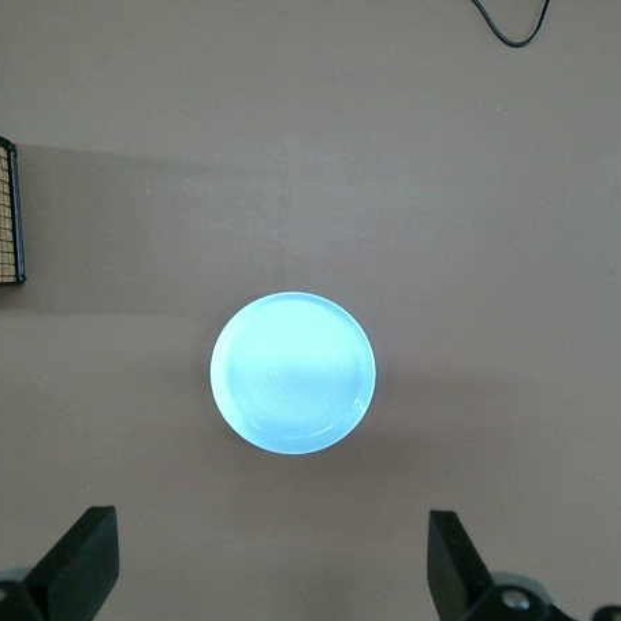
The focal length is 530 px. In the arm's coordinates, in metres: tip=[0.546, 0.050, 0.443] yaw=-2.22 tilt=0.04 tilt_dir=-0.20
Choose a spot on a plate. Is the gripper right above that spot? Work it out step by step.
Plate: pixel (293, 375)
Going straight down, the gripper lands at: (306, 350)
Gap right in the image: about -0.016 m
Gap up in the image: about -0.030 m
Image right, in the arm's axes = (cos(yaw), sin(yaw)) = (cos(-2.22), sin(-2.22)) = (-0.605, -0.797)
Image up, in the arm's axes = (-sin(yaw), cos(yaw)) = (0.797, -0.605)
Move = gap right * image right + gap up * image up = -0.016 * (-0.605, -0.797) + (-0.030) * (0.797, -0.605) = (-0.014, 0.031) m
New position = tip + move = (0.546, 0.050) + (-0.014, 0.031) = (0.532, 0.081) m
Distance to move = sqrt((-0.014)^2 + 0.031^2) = 0.034 m
Lined up (within 0.02 m)? 0.034 >= 0.02, so no
